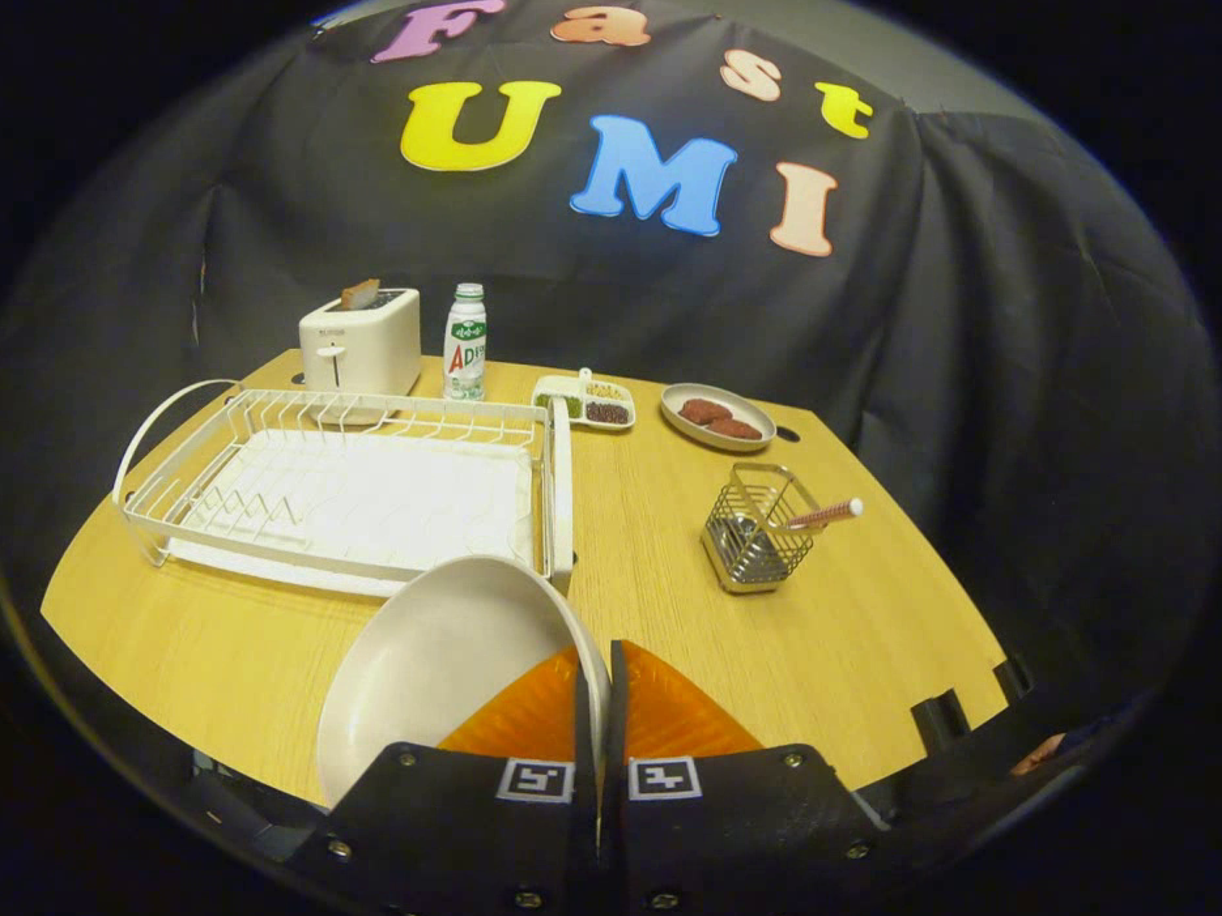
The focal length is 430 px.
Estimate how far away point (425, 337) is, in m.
0.808
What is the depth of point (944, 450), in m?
0.811
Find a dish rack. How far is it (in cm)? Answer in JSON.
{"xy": [293, 497], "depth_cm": 34.1}
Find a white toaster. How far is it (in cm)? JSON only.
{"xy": [357, 340], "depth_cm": 40.6}
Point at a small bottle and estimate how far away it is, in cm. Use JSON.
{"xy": [468, 320], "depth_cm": 48.0}
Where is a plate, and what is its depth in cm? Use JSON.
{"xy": [677, 392], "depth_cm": 72.8}
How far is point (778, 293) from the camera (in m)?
0.874
